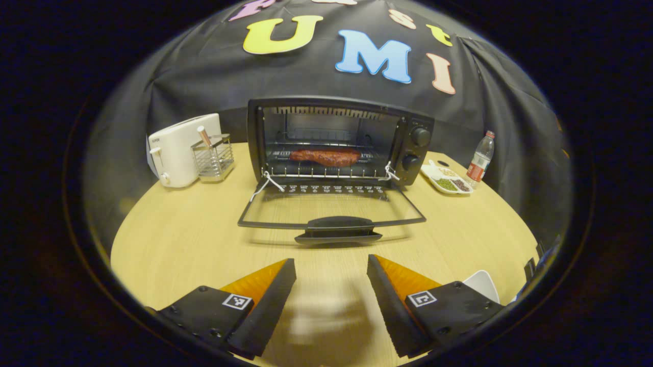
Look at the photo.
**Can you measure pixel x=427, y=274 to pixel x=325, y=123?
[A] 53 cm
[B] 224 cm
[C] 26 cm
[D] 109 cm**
A

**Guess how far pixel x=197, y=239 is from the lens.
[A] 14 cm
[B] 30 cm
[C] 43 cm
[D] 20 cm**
D

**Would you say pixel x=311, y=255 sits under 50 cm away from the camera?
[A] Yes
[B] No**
A

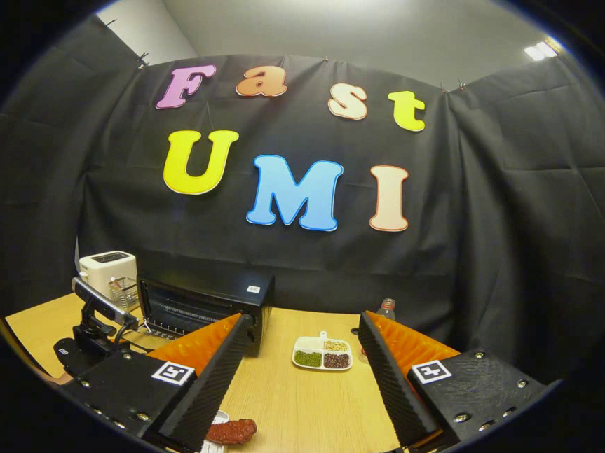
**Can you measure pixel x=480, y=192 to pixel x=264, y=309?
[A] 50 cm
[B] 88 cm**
B

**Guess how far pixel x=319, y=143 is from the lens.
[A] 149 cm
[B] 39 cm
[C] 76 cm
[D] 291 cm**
C

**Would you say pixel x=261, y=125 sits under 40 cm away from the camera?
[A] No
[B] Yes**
A

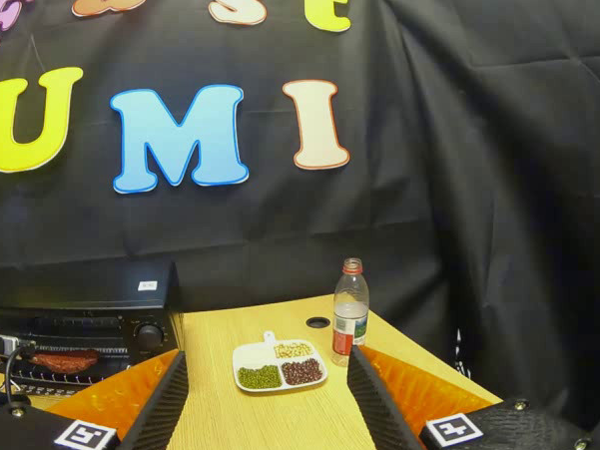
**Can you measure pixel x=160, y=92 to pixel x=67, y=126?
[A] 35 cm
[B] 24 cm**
B

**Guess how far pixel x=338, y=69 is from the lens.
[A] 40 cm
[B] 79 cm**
B

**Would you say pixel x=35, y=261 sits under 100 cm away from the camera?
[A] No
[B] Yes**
B

